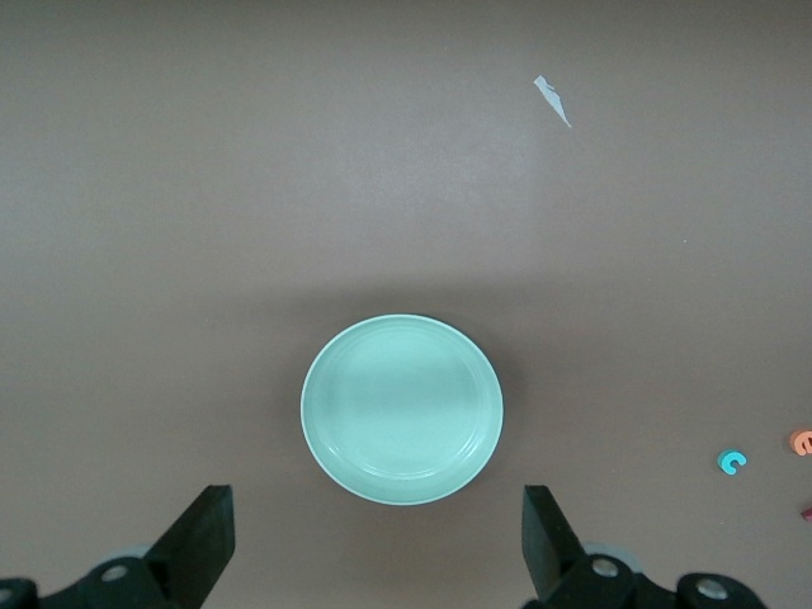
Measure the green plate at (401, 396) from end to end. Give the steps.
True size ≈ 19.5 cm
Edge pixels: (301, 409), (501, 409)
Size in pixels = 501 - 301 = 200 px
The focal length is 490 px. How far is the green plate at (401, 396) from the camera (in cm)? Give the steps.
Distance from the camera = focal length · true size / size in pixels = 490 · 19.5 / 200 = 47.8 cm
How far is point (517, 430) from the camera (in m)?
0.51
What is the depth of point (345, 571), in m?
0.54
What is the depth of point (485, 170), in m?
0.46
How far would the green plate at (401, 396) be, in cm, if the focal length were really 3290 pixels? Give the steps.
Distance from the camera = focal length · true size / size in pixels = 3290 · 19.5 / 200 = 320.8 cm
